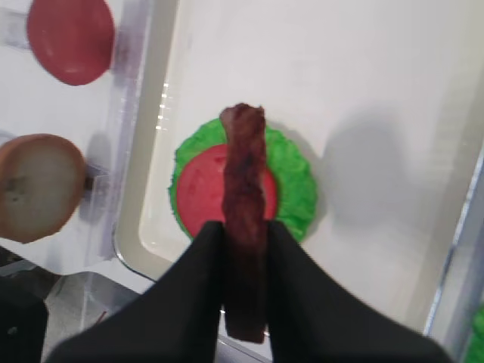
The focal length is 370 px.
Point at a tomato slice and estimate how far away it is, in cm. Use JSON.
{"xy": [71, 32], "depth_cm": 28.2}
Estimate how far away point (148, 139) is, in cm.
32.9
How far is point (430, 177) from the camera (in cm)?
25.6
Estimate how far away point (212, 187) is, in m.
0.281
